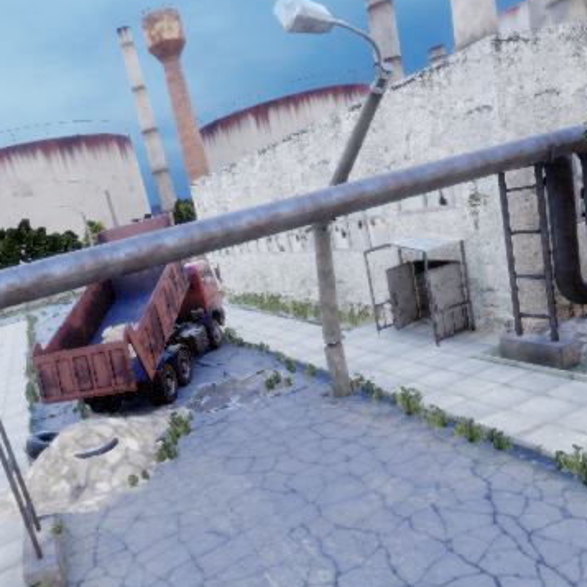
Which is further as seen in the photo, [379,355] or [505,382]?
[379,355]

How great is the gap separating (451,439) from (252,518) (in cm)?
437

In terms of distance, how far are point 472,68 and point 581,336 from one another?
7.53 metres

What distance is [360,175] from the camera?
20.4 meters

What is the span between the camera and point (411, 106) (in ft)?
57.0

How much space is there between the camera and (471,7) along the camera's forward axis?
38.1 metres

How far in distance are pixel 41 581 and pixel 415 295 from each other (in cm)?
1514

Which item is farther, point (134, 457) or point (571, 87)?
point (571, 87)

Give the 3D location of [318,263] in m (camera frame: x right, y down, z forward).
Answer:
(0.53, -0.67, 13.24)

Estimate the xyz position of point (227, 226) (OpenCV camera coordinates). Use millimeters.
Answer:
(-1186, -1129, 9189)

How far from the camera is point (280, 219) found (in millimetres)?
9649

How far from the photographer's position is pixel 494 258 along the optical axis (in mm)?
16099

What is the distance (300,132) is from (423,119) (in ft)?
24.1

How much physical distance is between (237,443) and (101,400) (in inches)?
217

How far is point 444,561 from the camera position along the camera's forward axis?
7.45 m

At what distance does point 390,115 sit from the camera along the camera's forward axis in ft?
60.0

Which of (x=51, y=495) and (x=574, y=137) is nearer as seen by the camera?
(x=51, y=495)

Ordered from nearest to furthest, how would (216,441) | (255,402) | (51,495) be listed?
(51,495) → (216,441) → (255,402)

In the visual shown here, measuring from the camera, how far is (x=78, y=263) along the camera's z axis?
805 cm

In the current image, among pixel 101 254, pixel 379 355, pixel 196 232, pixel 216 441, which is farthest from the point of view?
pixel 379 355

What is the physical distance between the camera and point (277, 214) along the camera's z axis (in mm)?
9611

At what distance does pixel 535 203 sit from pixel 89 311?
14102 millimetres

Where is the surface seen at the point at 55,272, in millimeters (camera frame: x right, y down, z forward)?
(-3738, -320, 7878)
